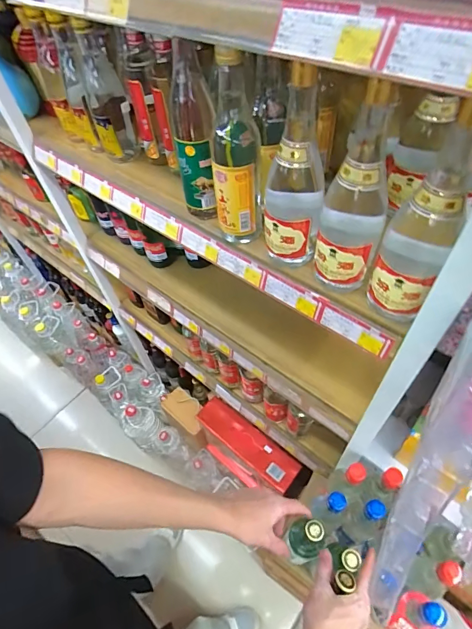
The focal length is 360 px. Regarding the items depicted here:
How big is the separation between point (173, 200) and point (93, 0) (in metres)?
0.29

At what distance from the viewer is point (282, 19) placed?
27.8 centimetres

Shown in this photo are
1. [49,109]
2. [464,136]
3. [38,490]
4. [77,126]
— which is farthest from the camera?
[49,109]

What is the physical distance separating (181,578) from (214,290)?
113.4cm

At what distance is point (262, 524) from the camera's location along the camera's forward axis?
21.30 inches

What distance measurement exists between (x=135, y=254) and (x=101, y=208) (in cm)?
15.0

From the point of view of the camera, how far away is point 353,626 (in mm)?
480

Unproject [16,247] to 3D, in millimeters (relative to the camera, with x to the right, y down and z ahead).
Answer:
(-1193, -365, 1962)

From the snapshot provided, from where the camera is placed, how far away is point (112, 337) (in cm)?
185.9

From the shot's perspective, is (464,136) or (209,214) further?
(209,214)

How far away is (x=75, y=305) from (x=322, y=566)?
1642 mm

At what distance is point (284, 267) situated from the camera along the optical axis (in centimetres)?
51.4

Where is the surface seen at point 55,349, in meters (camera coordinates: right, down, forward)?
(-0.857, 0.166, 1.716)

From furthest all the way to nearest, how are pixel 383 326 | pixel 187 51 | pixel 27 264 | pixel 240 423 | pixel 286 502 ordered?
pixel 27 264, pixel 240 423, pixel 286 502, pixel 187 51, pixel 383 326

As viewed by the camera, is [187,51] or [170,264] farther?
[170,264]

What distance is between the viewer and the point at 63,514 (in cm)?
38.9

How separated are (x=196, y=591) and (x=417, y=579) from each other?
3.217ft

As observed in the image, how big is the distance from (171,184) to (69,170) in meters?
0.24

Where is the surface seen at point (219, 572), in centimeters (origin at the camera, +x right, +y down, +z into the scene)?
(-6.3, 96.8, 135.2)

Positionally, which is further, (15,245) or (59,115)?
(15,245)

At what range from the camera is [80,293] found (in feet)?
5.92

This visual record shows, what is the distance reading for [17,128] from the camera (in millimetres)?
789

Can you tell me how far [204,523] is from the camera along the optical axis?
49.9 cm
